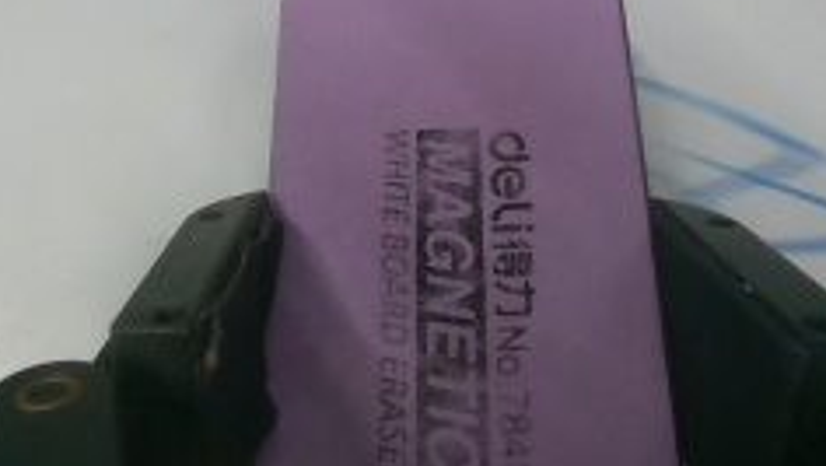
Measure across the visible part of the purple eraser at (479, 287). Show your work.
Actual size ≈ 4.1 cm
Edges: (278, 287), (652, 287)
Size in pixels = 652 − 278 = 374 px
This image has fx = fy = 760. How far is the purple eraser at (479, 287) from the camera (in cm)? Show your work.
Depth = focal length × actual size / size in pixels = 760 × 4.1 / 374 = 8.3 cm
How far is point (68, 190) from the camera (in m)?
0.139
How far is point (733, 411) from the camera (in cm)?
7.2
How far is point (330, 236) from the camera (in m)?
0.088
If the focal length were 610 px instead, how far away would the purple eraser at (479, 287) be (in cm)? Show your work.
Depth = focal length × actual size / size in pixels = 610 × 4.1 / 374 = 6.7 cm
